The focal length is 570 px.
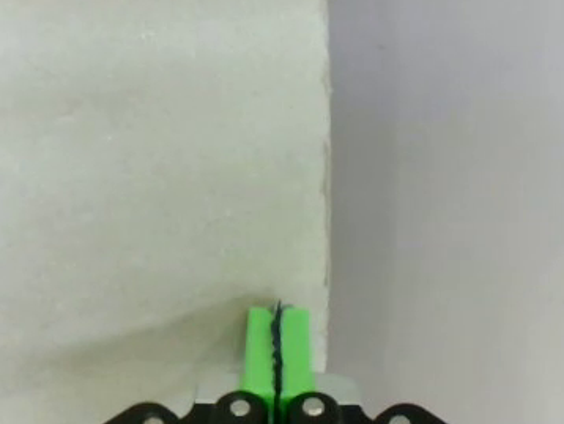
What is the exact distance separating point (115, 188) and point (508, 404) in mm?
259

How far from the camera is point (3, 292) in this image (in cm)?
12.0

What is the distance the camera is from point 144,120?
0.119 m

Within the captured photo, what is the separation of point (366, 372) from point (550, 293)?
10.2cm

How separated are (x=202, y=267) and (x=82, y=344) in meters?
0.036

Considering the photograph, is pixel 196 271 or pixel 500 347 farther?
pixel 500 347

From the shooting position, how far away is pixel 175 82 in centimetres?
11.8

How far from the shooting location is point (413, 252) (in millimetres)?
239

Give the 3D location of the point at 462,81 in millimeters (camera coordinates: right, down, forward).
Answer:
(73, -52, 216)

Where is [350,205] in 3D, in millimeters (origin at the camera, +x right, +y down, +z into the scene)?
(28, -2, 226)

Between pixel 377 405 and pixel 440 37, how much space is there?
175 mm

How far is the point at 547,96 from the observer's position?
0.225 m

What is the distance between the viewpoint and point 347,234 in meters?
0.231

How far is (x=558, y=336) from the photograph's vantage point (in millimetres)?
276

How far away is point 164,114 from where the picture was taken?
120mm

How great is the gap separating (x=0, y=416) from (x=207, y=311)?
63 millimetres

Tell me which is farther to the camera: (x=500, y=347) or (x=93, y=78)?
(x=500, y=347)

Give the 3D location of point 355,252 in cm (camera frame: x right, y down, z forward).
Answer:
(3.1, 1.7, 23.4)

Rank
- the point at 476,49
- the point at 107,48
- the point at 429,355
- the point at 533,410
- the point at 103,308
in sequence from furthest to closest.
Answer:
the point at 533,410 > the point at 429,355 > the point at 476,49 > the point at 103,308 > the point at 107,48

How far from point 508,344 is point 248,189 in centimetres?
19.9

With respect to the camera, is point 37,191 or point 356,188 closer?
point 37,191

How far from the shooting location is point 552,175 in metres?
0.239

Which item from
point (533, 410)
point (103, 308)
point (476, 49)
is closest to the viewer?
point (103, 308)
